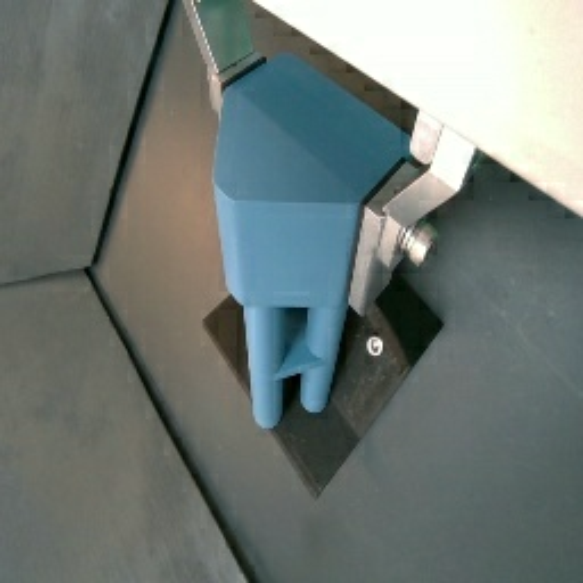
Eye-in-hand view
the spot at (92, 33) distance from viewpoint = 29.7 cm.
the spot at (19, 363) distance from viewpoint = 36.4 cm.
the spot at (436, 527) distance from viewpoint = 21.6 cm.
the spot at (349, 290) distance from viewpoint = 13.7 cm.
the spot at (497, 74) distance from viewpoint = 6.1 cm.
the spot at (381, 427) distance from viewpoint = 23.0 cm.
